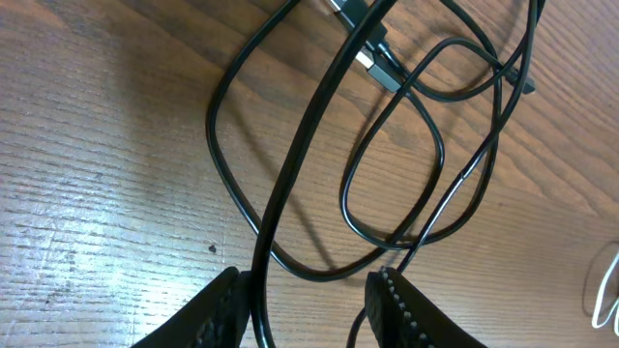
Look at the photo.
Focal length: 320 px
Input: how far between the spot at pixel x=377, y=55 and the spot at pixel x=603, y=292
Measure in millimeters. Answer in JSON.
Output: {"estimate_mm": 420}
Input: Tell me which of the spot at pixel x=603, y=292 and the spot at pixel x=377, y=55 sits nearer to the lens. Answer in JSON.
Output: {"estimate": "spot at pixel x=377, y=55"}
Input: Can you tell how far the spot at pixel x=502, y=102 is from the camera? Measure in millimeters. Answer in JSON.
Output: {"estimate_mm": 225}
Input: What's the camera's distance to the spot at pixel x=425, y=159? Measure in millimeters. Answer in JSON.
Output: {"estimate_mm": 205}
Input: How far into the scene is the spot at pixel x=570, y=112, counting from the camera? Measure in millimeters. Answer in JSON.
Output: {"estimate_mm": 262}
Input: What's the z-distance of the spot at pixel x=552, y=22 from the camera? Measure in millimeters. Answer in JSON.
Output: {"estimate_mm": 228}
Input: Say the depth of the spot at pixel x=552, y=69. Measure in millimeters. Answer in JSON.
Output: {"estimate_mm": 240}
